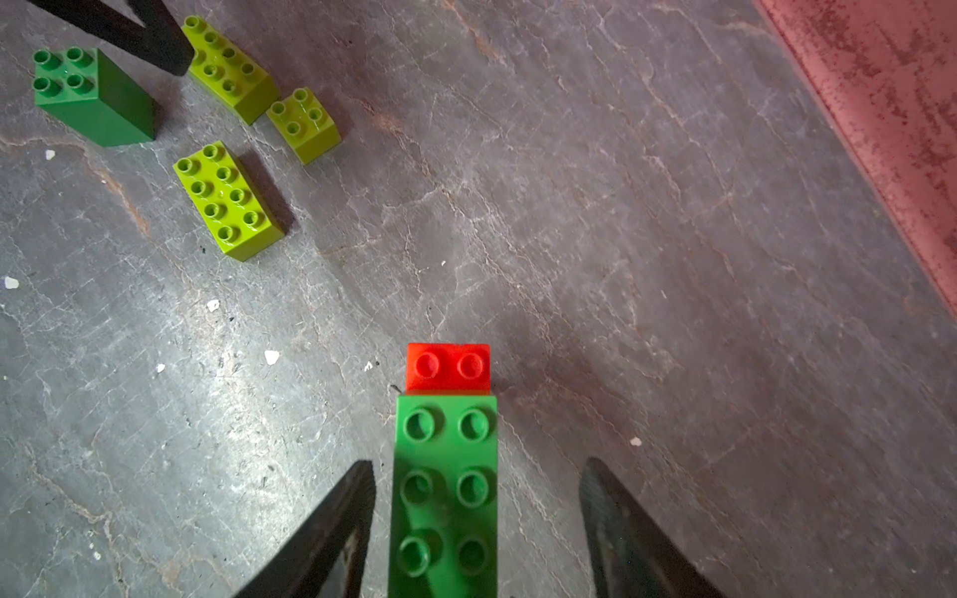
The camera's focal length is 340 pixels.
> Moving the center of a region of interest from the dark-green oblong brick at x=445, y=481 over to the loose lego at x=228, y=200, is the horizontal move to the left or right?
left
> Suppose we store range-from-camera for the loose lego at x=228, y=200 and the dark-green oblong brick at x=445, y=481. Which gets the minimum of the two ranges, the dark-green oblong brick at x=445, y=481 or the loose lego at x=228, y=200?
the dark-green oblong brick
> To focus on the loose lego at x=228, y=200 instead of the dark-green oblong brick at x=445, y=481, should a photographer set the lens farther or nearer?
farther
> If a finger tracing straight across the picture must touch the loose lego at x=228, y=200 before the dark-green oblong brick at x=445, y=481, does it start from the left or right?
left
